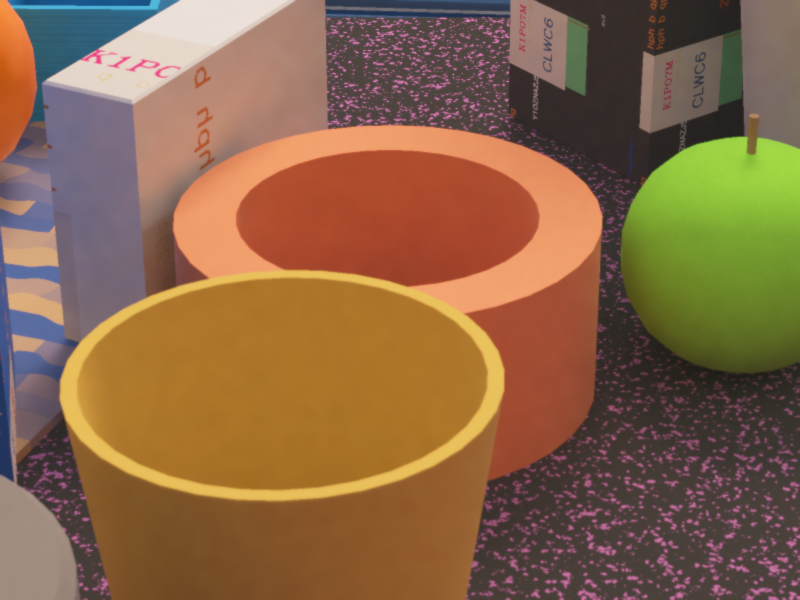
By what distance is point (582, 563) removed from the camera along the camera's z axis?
0.50 meters

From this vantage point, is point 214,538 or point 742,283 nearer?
point 214,538

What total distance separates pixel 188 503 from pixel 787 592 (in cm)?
17.5

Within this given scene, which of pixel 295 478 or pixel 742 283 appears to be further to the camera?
pixel 742 283

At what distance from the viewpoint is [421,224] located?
59.2 cm

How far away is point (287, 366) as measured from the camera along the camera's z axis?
0.44 meters

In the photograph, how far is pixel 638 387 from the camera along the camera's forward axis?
56.8 centimetres

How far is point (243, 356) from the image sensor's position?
0.44 meters

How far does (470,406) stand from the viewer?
1.361ft

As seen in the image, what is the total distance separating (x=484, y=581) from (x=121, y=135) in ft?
0.47

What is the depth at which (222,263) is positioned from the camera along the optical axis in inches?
20.73

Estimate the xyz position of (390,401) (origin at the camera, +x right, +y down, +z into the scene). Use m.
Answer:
(-0.002, 0.020, 0.437)

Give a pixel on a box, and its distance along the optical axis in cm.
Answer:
[167,135], 55.5 cm

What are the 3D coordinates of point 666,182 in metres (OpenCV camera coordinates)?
(0.068, -0.030, 0.556)

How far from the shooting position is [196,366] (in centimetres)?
43.5

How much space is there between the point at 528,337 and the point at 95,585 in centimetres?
11.6

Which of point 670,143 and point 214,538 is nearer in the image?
point 214,538

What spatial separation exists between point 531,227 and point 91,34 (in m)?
0.20
